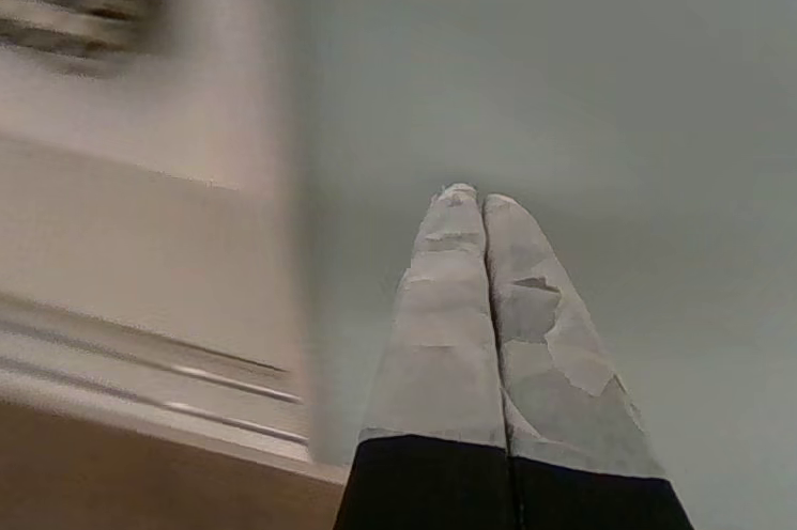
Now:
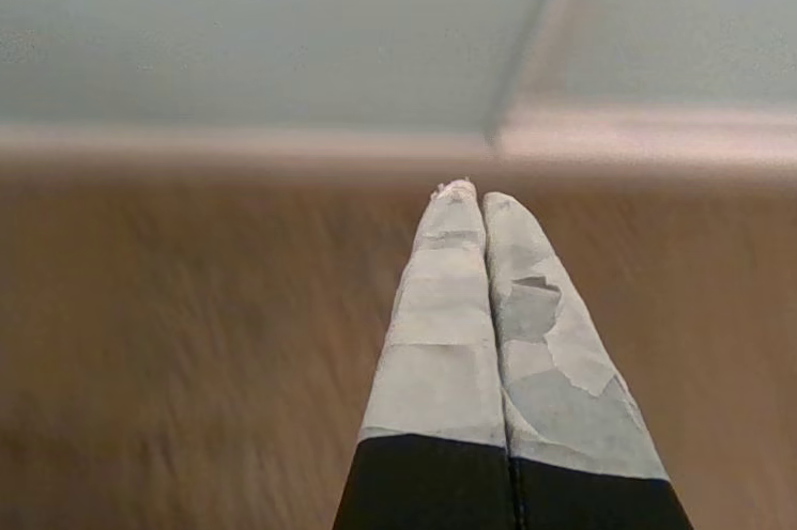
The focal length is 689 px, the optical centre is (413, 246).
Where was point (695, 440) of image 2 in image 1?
out of view
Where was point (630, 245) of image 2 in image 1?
out of view
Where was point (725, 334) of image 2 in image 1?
out of view
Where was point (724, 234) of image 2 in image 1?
out of view
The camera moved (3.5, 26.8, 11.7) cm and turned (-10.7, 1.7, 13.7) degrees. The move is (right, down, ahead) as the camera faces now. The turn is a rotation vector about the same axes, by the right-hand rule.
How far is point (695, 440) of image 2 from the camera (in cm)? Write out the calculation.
Match in image 1: out of view, so can't triangulate
Estimated depth ≈ 76.4 cm
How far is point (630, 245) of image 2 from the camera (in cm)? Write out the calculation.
Match in image 1: out of view, so can't triangulate
Estimated depth ≈ 81.3 cm
